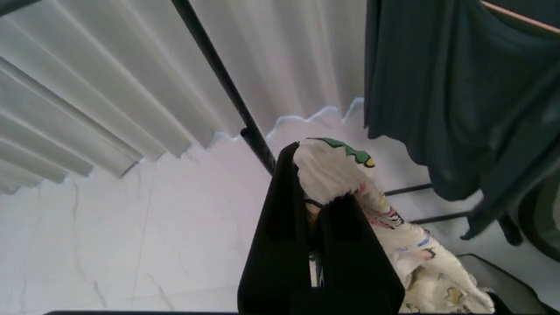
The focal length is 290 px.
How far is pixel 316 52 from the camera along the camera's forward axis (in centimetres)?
118.1

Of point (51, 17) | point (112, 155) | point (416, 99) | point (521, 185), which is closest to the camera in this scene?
point (521, 185)

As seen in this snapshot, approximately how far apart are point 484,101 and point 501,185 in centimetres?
19.8

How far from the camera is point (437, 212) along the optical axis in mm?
1112

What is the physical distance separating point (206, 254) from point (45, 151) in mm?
1069

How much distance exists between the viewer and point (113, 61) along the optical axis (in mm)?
1075

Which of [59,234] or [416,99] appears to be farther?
[59,234]

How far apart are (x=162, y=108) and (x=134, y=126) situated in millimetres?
210

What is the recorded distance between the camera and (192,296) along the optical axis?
3.977ft

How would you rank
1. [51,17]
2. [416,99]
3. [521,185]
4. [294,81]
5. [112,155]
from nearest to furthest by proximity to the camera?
[521,185]
[416,99]
[51,17]
[294,81]
[112,155]

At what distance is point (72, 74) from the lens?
3.604 feet

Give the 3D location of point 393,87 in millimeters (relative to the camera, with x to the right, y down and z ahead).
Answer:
(281, -174, 690)

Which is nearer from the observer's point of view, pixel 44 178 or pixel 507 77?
pixel 507 77

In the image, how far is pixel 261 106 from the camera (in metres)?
1.40

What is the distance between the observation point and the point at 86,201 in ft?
5.33

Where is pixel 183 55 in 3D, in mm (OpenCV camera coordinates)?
(-373, -408, 1110)

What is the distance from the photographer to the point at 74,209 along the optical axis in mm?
1619

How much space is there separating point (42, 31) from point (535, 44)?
1.30m

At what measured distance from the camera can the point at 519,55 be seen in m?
0.41

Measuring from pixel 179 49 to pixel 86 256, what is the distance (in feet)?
3.84

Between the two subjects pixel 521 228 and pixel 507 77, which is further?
pixel 521 228

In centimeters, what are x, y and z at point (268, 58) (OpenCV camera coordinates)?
(-4.2, -42.4, 118.8)

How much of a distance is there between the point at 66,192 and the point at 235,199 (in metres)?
1.13
